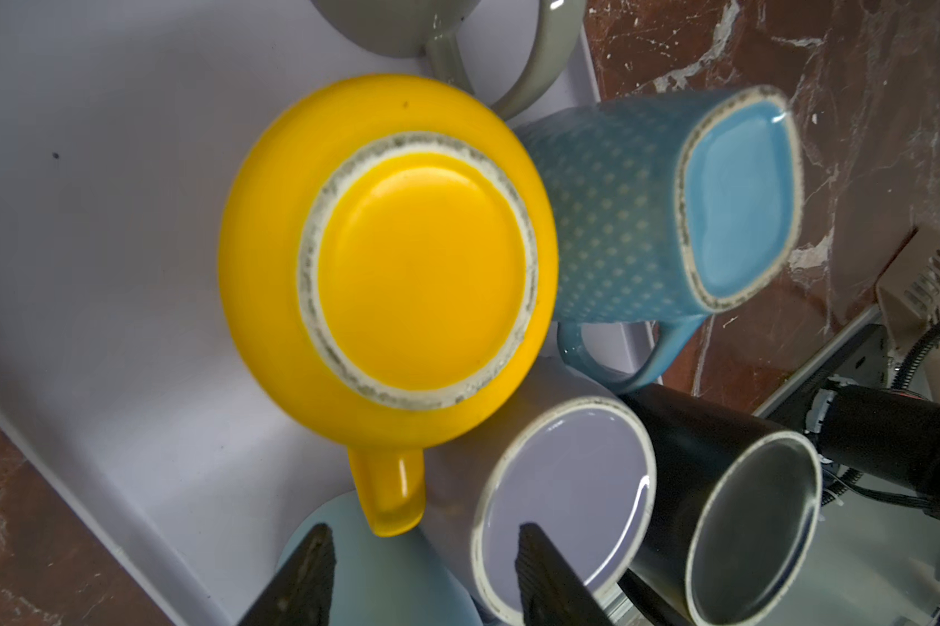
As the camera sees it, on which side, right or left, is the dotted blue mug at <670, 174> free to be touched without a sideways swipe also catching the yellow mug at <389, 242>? Right
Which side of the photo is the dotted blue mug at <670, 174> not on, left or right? Left
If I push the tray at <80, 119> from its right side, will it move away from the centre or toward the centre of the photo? Away from the centre
